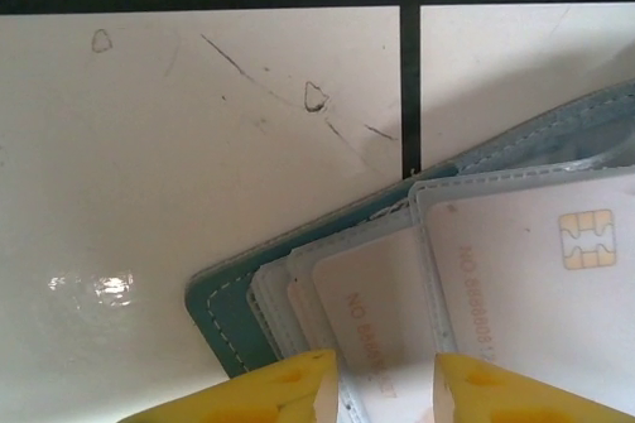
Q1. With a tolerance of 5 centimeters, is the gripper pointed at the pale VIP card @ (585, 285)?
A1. Yes.

